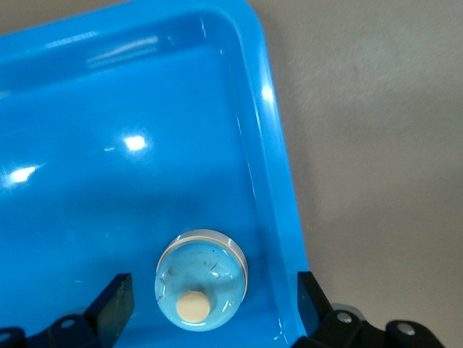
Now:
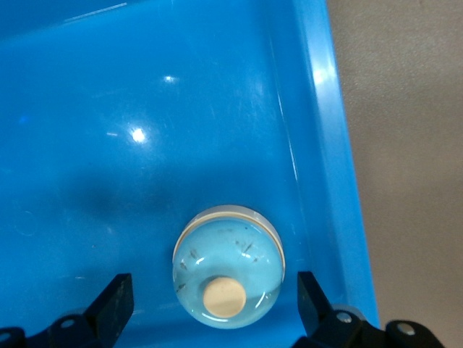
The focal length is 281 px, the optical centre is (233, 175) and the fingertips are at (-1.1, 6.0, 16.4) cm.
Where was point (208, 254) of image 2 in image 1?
[182, 272]
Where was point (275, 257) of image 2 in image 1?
[237, 273]
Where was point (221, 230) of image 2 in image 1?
[192, 252]
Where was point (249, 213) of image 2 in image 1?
[217, 236]
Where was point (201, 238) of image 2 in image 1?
[177, 258]
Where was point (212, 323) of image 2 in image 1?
[186, 327]
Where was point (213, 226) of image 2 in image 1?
[186, 248]
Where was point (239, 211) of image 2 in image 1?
[208, 235]
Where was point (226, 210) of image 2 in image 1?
[198, 234]
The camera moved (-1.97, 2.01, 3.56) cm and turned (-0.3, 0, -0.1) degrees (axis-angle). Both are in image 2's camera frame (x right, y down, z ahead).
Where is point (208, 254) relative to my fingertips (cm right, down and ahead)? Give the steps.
Same point in image 1: (182, 272)
Lens distortion: small
Without the rotation = (182, 272) rotated by (0.3, 0, 0.1) degrees = (182, 270)
Parallax in x = 182 - 208 = -26 px
Pixels from centre = 182 - 233 = -51 px
Depth = (focal length * move right - pixels from centre * move ahead) / parallax = (281 * (-1.97) - (-51) * 3.56) / (-26) = (-553.57 - (-181.56)) / (-26) = -372.01 / (-26) = 14.3 cm
Right of the camera = (x - centre x) * depth / focal length = (208 - 233) * 14.3 / 281 = -1.3 cm
Down from the camera = (y - centre y) * depth / focal length = (254 - 175) * 14.3 / 281 = 4.0 cm
From the fingertips = (right, down, depth) - fingertips = (-1.3, 4.0, 14.3) - (-1.1, 6.0, 16.4) = (-0.2, -2.0, -2.1) cm
If I closed now, would that point be between the fingertips? no
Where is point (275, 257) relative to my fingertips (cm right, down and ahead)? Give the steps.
Same point in image 1: (237, 273)
Lens distortion: small
Without the rotation = (237, 273) rotated by (0.3, 0, 0.1) degrees = (237, 271)
Parallax in x = 237 - 275 = -38 px
Pixels from centre = 237 - 233 = 4 px
Depth = (focal length * move right - pixels from centre * move ahead) / parallax = (281 * (-1.97) - 4 * 3.56) / (-38) = (-553.57 - 14.24) / (-38) = -567.81 / (-38) = 14.9 cm
Right of the camera = (x - centre x) * depth / focal length = (275 - 233) * 14.9 / 281 = 2.2 cm
Down from the camera = (y - centre y) * depth / focal length = (257 - 175) * 14.9 / 281 = 4.3 cm
From the fingertips = (right, down, depth) - fingertips = (2.2, 4.3, 14.9) - (-1.1, 6.0, 16.4) = (3.3, -1.7, -1.5) cm
If I closed now, would that point be between the fingertips? maybe
